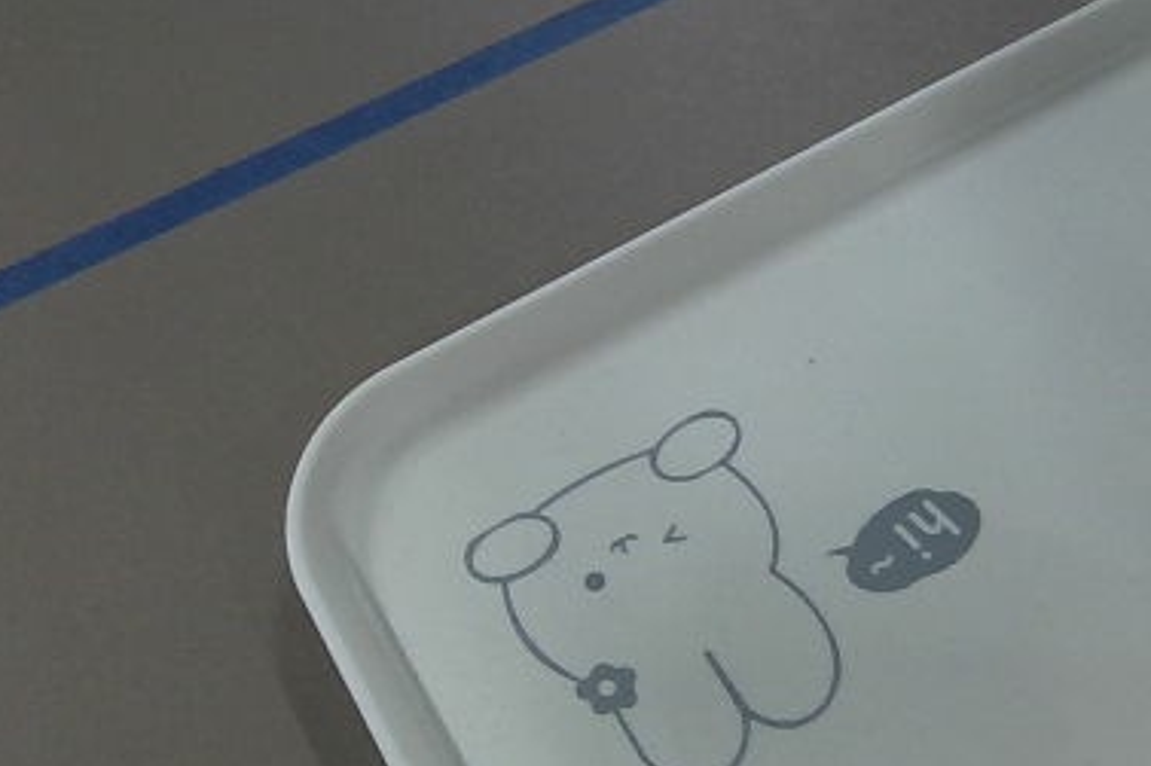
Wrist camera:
Question: In the camera's frame, with x right, y down, z forward, what is the (x, y, z) position of the speech bubble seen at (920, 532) in inches?
Answer: 2.6, 1.0, 10.5

